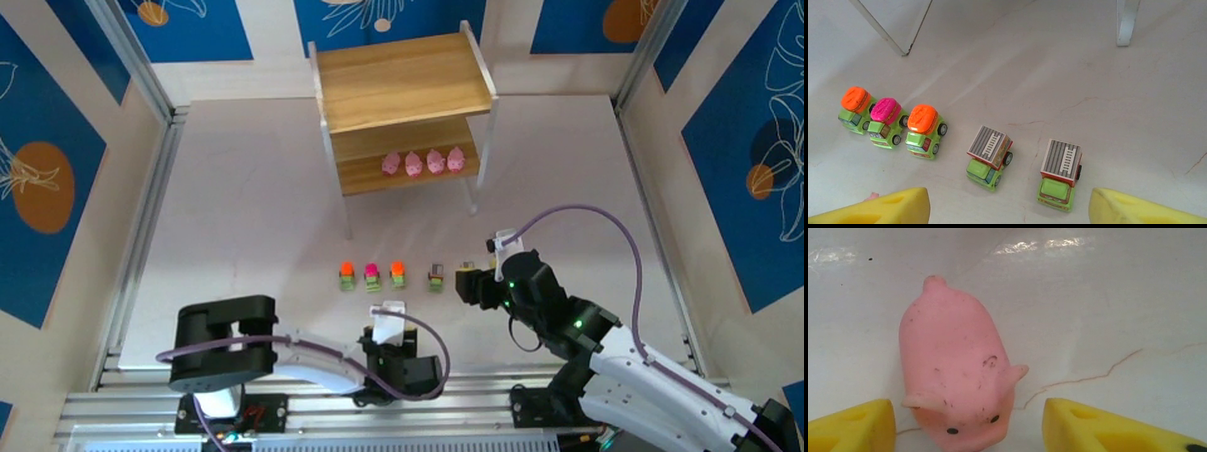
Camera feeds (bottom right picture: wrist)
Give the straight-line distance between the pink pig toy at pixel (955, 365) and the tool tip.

0.020m

